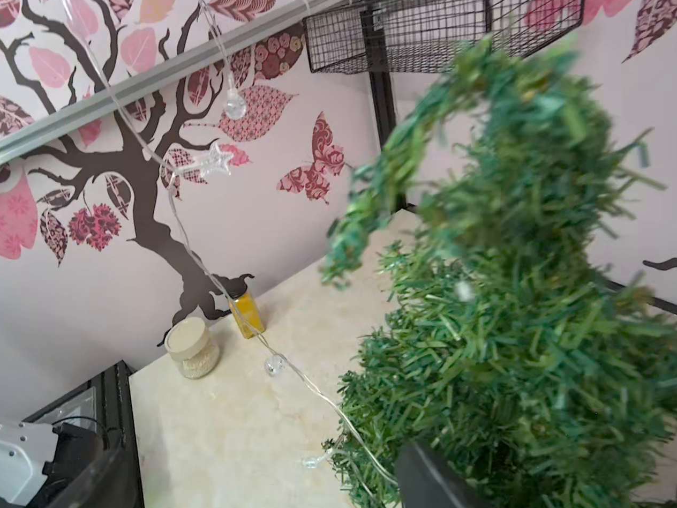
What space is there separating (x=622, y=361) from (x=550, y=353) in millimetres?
20

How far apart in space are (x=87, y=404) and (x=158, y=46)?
62.6 cm

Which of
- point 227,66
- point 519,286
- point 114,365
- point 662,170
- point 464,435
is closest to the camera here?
point 519,286

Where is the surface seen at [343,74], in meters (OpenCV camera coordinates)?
(0.001, -0.347, 0.775)

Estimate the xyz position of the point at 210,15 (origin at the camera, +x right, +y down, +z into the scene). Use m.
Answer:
(-0.221, -0.377, 0.588)

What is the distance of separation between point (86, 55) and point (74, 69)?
0.028 m

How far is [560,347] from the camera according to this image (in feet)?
0.481

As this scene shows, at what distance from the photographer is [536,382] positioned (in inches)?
6.49

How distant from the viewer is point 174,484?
468mm

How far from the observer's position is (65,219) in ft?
1.817

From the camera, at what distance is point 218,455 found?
19.49 inches

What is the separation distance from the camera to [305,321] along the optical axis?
0.686 metres

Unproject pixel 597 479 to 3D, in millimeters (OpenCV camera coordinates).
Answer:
(97, 81, 161)

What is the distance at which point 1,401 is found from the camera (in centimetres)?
58.1

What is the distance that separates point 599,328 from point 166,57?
0.660 meters

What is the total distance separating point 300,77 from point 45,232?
1.800 feet

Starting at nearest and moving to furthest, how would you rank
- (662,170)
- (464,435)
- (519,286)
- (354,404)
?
(519,286) < (464,435) < (354,404) < (662,170)

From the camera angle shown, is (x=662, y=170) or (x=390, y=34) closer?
(x=662, y=170)

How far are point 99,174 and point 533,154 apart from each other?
662mm

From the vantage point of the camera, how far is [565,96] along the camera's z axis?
0.336 feet

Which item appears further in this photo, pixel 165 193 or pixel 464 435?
pixel 165 193

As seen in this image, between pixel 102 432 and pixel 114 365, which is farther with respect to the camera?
pixel 114 365

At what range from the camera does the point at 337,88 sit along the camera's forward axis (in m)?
0.778
